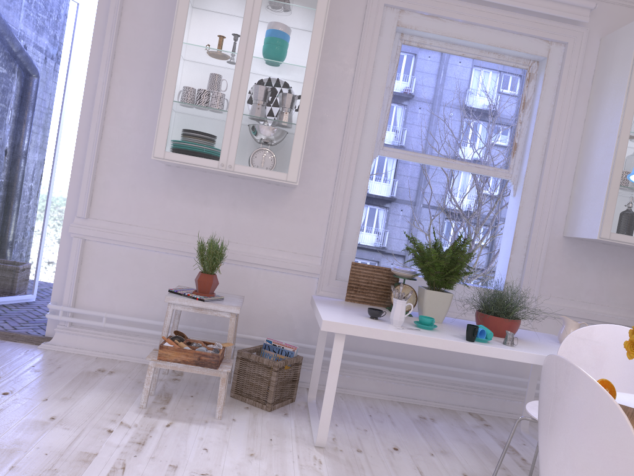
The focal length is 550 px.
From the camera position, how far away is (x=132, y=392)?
2901 millimetres

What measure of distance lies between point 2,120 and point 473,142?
3279mm

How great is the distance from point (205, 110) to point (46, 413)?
5.59 ft

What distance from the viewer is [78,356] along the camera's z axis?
3.31 m

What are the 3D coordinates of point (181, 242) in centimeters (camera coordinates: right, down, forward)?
(-84, 3, 342)

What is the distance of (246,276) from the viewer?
3488 millimetres

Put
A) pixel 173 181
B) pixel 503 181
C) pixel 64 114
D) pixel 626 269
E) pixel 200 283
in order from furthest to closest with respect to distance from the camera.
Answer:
1. pixel 503 181
2. pixel 64 114
3. pixel 626 269
4. pixel 173 181
5. pixel 200 283

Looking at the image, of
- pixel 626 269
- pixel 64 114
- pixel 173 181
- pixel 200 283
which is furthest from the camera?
pixel 64 114

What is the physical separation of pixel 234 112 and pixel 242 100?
8cm

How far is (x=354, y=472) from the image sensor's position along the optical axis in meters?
2.42

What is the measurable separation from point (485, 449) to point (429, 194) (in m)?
4.36

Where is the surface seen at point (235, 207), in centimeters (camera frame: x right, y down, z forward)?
(-51, -19, 346)

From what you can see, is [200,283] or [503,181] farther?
[503,181]

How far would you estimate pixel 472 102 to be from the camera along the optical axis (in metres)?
3.69

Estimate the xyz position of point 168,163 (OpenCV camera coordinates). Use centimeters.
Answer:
(-89, -44, 328)

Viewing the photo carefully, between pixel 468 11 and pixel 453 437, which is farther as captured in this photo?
pixel 468 11

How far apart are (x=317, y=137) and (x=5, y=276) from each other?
2587 mm

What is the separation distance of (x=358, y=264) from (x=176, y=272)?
1156 mm

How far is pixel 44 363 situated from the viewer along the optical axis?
10.2ft

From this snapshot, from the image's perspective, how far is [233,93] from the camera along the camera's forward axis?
3.04 m

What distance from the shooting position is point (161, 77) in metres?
3.38

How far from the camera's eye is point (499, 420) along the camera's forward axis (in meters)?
3.51

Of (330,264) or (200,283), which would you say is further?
(330,264)
